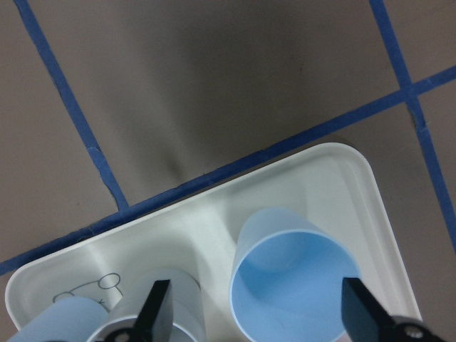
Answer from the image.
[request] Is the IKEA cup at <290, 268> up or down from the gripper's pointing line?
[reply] down
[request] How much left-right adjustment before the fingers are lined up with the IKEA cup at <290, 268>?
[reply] right by 3.5 cm
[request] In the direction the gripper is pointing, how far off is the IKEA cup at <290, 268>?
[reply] 10.2 cm
